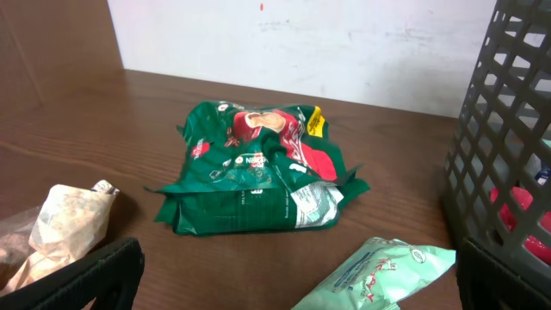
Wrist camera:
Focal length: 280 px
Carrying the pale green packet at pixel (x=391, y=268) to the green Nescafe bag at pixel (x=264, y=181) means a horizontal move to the left in the frame.
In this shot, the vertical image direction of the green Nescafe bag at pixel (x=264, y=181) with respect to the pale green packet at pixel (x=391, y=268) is up.
